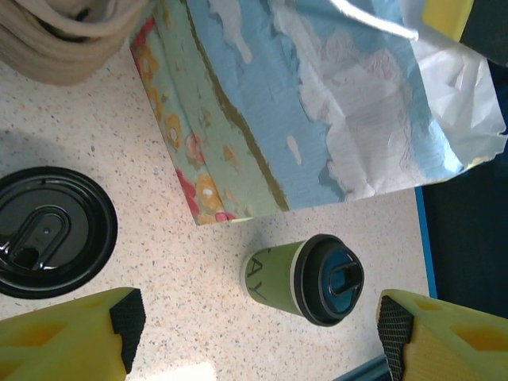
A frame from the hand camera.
Question: If your gaze crosses the photo side to side and lands on the black lid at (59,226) earlier than the cup, which edge is it heading toward, right or left?
Answer: right

Question: In a mirror-image copy of the picture, is the cup farther right than the black lid?
Answer: no

